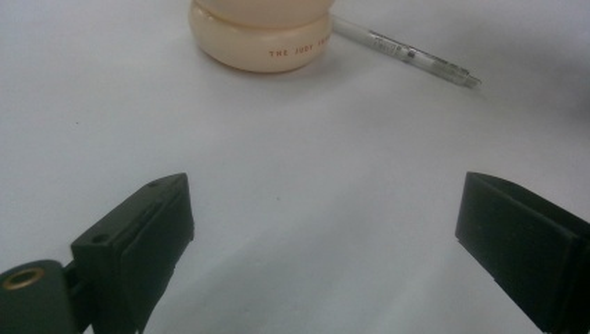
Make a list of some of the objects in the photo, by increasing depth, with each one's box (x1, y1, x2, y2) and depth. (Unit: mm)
- cream round container: [189, 1, 331, 72], 190 mm
- clear plastic pen: [331, 15, 481, 88], 231 mm

